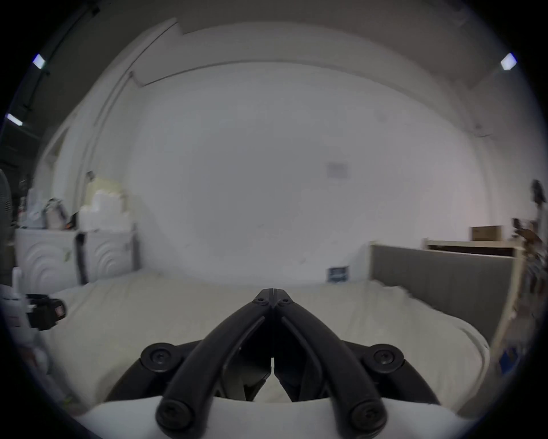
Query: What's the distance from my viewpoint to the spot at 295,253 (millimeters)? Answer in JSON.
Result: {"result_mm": 1272}
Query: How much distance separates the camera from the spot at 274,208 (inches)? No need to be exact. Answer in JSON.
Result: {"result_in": 51}
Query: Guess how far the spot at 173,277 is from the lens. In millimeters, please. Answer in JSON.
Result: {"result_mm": 1101}
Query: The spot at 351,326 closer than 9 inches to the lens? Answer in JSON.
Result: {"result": false}
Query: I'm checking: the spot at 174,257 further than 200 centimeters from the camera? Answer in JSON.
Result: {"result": false}
